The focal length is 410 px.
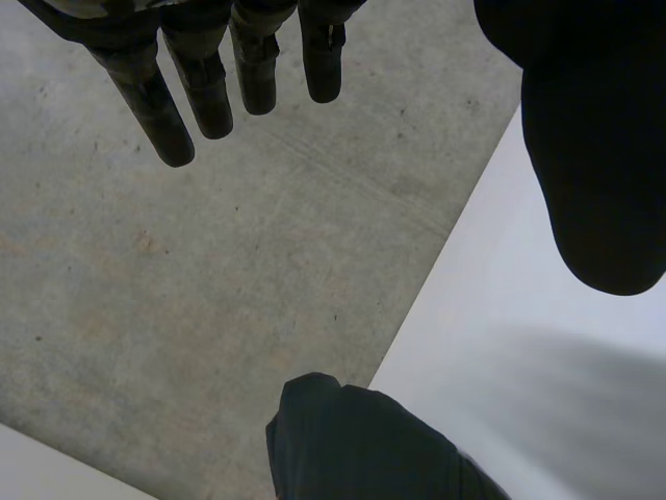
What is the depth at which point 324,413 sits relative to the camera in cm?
33.1

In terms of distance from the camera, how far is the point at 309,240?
2.118 ft

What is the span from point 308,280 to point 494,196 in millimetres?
302

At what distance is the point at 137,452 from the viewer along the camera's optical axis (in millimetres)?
607

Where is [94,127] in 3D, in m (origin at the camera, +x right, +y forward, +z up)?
(-0.358, 0.605, 0.188)

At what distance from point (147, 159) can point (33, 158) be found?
6.25 inches

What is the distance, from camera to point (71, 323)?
0.597 meters

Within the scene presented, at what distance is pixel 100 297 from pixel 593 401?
0.618 metres

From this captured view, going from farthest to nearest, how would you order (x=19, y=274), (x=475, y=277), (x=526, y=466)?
1. (x=19, y=274)
2. (x=475, y=277)
3. (x=526, y=466)

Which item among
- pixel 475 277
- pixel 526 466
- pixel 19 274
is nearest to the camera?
pixel 526 466

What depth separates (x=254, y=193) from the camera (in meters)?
0.635

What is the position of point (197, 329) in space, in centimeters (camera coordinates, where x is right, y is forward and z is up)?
(-20.8, 62.0, -11.6)

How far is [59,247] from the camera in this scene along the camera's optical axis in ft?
1.954

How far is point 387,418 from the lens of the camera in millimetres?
308

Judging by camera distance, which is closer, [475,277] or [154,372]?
[475,277]

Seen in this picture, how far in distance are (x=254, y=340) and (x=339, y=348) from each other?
0.134 metres

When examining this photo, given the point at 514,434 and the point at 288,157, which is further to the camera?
the point at 288,157

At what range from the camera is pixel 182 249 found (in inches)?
24.39

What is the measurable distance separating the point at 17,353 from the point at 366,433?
56.3cm

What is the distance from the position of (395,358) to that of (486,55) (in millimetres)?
527

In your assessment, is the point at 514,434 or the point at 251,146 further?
the point at 251,146

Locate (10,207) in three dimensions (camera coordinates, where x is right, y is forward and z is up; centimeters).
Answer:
(-46.9, 58.7, 6.6)

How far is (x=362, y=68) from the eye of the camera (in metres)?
0.661
